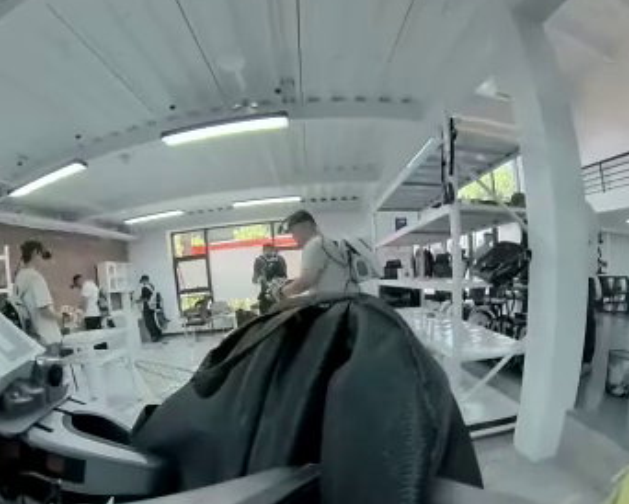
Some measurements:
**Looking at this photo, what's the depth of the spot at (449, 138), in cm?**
Approx. 132.2 cm

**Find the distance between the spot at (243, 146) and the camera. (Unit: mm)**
Approx. 3470 mm

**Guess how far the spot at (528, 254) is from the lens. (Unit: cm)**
Approx. 122.9 cm

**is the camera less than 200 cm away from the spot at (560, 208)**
Yep

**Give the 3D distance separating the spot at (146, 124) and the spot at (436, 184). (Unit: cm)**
Approx. 283.7 cm

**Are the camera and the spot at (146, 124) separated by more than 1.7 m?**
Yep

